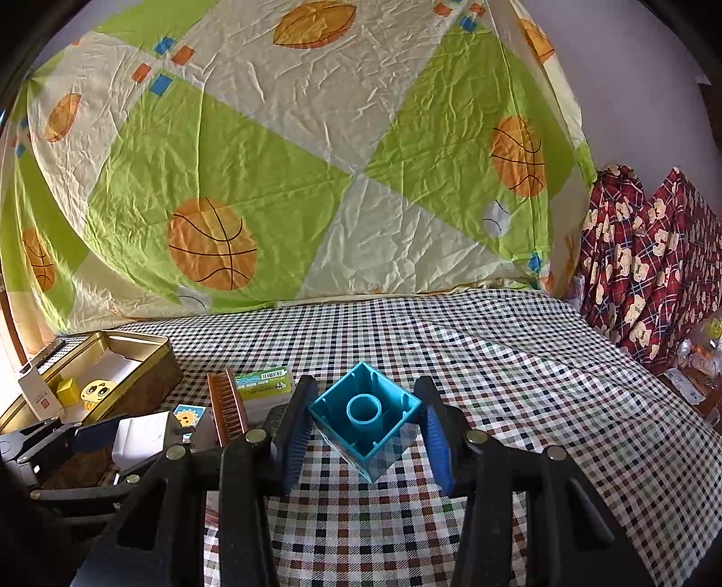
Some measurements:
> How far off is pixel (397, 73) from whoever took this picture in cm? Round it.
32
> How much farther from the camera is pixel (278, 292) than pixel (587, 414) in cm? Round it.
25
> From the camera, how far is pixel (178, 310) in cm? Round it.
43
> Estimate the distance from the camera to pixel (146, 351). [cm] Round it.
28
> Pixel (178, 310) to pixel (282, 367), how far in cm? Round it.
32
> Given 20 cm, is pixel (207, 159) nearer the camera than that?
No
> Depth to pixel (282, 367), please. [cm] Round it.
26
> In three-dimensional space, how far apart are pixel (146, 351) and pixel (587, 414) in cm? Round it.
51
